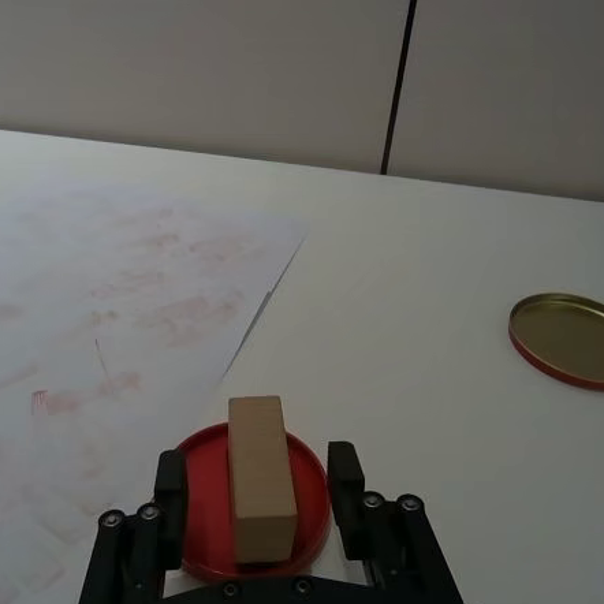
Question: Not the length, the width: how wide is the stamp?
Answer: For the stamp, the width is 1.9 cm.

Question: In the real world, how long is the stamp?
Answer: Physically, the stamp is about 5.2 cm in length.

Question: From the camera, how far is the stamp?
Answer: Judging by eye, the stamp is 16.3 cm from the camera.

